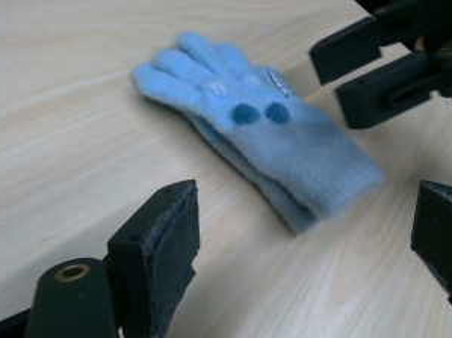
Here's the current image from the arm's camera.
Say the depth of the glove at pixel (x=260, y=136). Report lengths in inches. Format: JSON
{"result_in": 6.1}
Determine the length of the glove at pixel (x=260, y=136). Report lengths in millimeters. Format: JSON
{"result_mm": 123}
